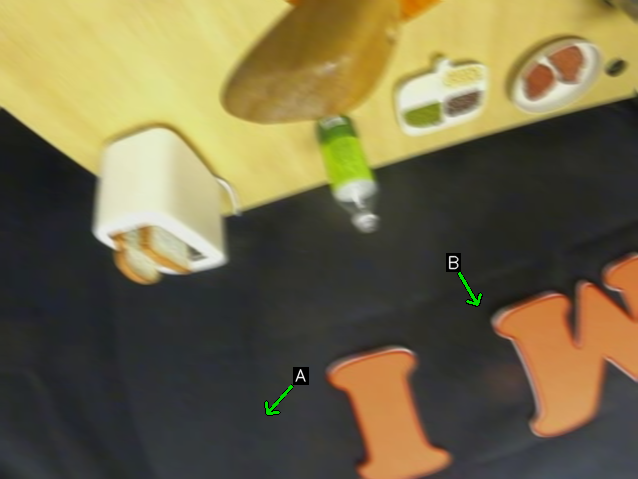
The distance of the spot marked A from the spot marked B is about 464 mm.
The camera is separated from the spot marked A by 674 mm.
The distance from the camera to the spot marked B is 645 mm.
